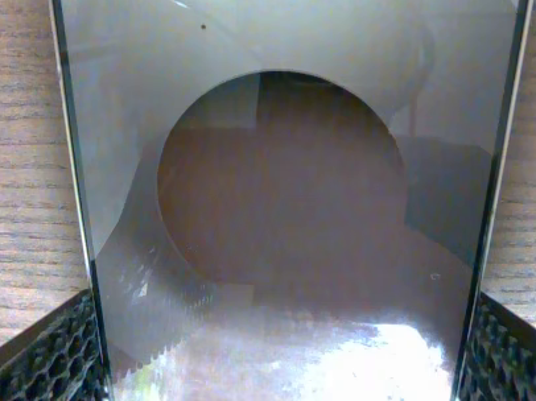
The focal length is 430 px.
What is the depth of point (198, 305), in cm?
9.3
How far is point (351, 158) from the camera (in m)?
0.08
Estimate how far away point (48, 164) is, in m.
0.09
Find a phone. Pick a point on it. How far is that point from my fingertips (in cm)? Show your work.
Where the fingertips would meet: at (289, 315), depth: about 9.5 cm
Phone: at (292, 56), depth: about 7.8 cm
Ahead = object depth - fingertip depth = 7.8 - 9.5 = -1.7 cm
Right of the fingertips: about 0.1 cm
Down from the fingertips: about -5.3 cm
Total distance = sqrt(ahead^2 + right^2 + down^2) = sqrt((-1.7)^2 + 0.1^2 + (-5.3)^2) = 5.6 cm
